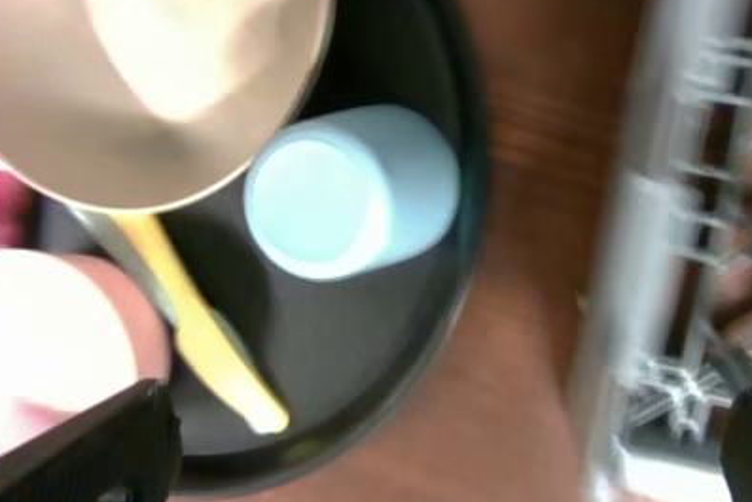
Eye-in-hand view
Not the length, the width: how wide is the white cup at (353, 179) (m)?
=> approximately 0.058 m
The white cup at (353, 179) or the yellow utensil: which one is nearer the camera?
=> the white cup
